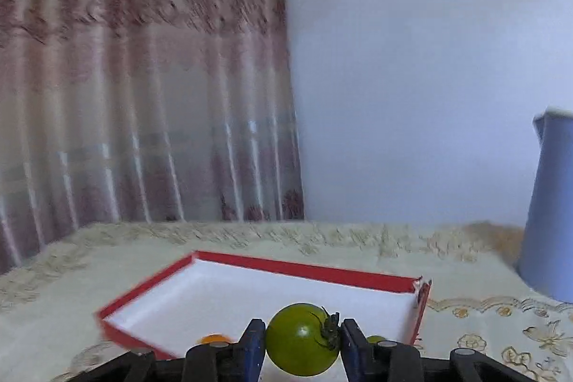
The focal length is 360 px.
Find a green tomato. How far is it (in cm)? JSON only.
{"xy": [301, 340], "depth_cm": 12.8}
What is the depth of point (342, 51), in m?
1.083
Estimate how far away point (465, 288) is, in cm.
41.2
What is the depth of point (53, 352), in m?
0.332
